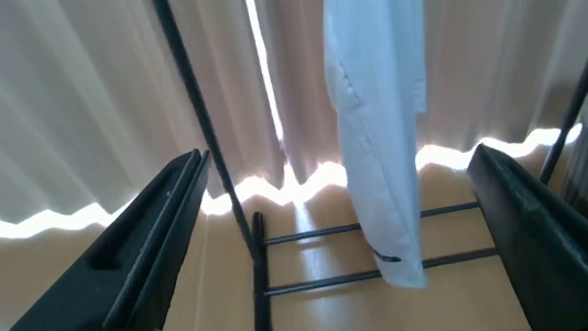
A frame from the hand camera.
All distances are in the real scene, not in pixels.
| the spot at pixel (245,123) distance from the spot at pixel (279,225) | 0.321 meters |
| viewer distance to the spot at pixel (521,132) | 1.114 meters |
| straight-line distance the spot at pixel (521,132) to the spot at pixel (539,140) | 0.087 meters |
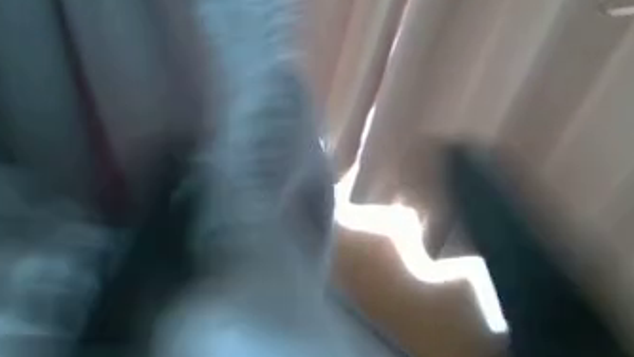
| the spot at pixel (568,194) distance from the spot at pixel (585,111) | 0.164 meters |
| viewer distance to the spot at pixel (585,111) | 0.879 meters |
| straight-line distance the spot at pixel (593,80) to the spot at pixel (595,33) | 0.074 meters |
